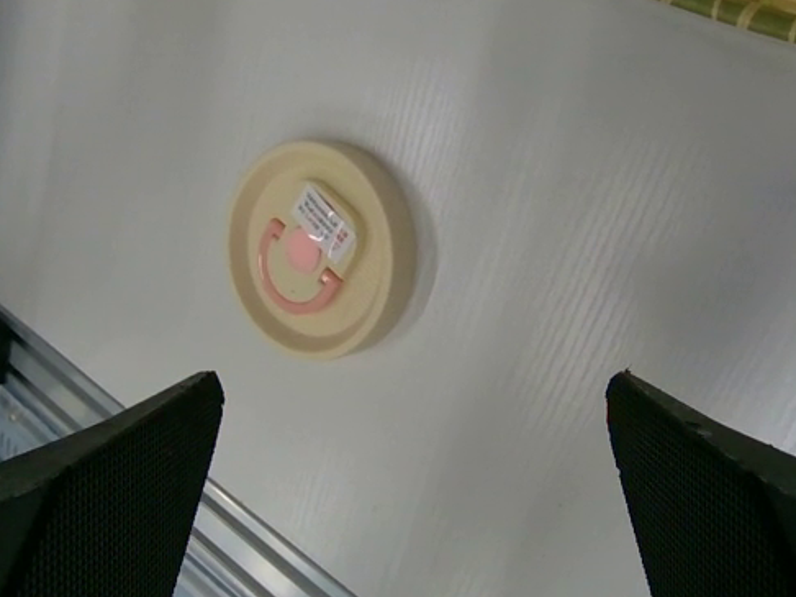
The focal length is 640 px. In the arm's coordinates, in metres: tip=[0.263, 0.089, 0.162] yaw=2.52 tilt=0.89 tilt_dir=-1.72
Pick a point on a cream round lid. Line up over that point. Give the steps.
Cream round lid: at (321, 233)
Spot straight below the gripper: (584, 310)
Error right in the image ≈ -0.131 m
Error up in the image ≈ 0.032 m
Image right, in the arm's axes = (cos(yaw), sin(yaw)) = (cos(2.52), sin(2.52)) = (-0.813, 0.582)
Image up, in the arm's axes = (-sin(yaw), cos(yaw)) = (-0.582, -0.813)
Move = error right × image right + error up × image up = -0.131 × (-0.813, 0.582) + 0.032 × (-0.582, -0.813) = (0.088, -0.102) m
Goal = tip + move = (0.263, 0.089) + (0.088, -0.102) = (0.351, -0.013) m
Length of the move = √(0.088² + (-0.102)²) = 0.135 m
Lined up before moving (within 0.02 m)? 0.135 ≥ 0.02, so no
